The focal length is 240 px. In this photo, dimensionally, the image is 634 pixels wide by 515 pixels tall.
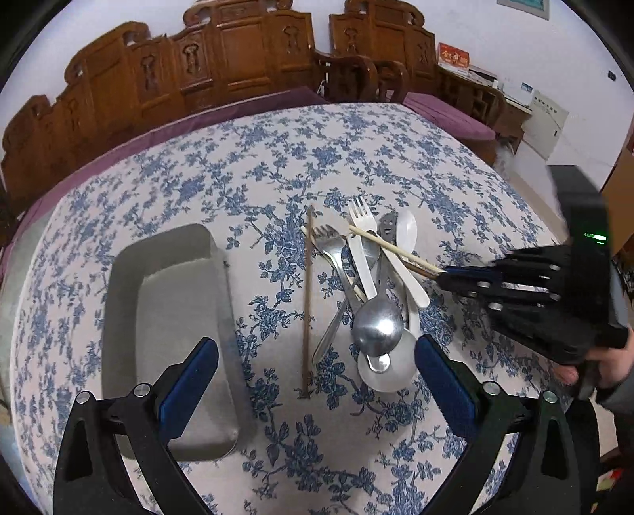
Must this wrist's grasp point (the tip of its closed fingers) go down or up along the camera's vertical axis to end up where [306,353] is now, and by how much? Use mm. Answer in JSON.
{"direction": "down", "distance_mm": 39}

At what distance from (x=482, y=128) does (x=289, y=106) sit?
0.89 m

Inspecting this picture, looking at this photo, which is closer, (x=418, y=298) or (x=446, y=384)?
(x=446, y=384)

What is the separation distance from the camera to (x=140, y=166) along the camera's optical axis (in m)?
0.40

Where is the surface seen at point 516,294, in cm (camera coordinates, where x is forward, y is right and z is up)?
(13.0, 14.3, -1.8)

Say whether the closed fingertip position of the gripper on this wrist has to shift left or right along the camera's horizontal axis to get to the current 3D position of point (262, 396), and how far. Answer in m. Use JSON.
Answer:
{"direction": "left", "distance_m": 0.045}

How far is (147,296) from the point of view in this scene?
0.750 feet

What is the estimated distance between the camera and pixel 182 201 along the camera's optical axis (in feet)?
1.06

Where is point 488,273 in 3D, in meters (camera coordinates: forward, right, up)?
(0.166, 0.143, -0.004)

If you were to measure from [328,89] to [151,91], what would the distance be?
845 mm

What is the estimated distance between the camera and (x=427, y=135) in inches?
18.41

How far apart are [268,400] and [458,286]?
18.7 centimetres

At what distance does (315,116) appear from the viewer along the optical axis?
49.8cm

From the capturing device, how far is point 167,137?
0.73 metres

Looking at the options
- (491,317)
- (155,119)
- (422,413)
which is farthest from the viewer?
(155,119)

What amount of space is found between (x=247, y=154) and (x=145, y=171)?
234 millimetres

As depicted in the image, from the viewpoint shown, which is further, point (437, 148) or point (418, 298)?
point (437, 148)

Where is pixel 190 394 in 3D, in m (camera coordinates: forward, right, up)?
(0.081, -0.052, -0.051)

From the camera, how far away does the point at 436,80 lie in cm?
104.9

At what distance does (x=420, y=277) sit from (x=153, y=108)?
1296 mm

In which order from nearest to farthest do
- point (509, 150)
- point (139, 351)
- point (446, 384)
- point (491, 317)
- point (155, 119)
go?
point (446, 384) → point (491, 317) → point (139, 351) → point (155, 119) → point (509, 150)

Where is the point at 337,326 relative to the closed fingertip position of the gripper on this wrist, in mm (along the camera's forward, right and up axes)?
(89, 19, -18)

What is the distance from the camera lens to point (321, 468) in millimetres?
148

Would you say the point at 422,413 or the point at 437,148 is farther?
the point at 437,148

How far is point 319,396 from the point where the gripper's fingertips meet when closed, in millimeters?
89

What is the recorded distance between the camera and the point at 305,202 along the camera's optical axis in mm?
311

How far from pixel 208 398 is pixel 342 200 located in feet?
0.92
